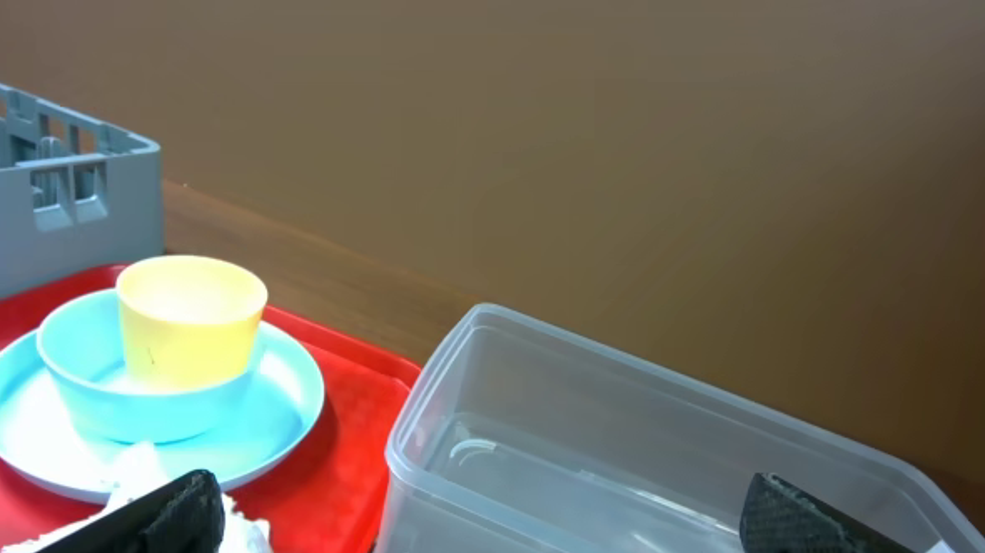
Prompt: How far away is the cup at (192, 298) from the hand's fingertips? [centimeters] Answer in JSON.
Response: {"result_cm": 27.0}

Prompt: Robot, how far forward along the gripper's axis is the plate at (62, 458) from your fingertips? [centimeters] Answer in JSON.
Response: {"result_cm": 14.6}

Prompt: Which side would I find the plate at (62, 458) on relative to my fingers, left or right? Answer in JSON.
Response: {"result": "left"}

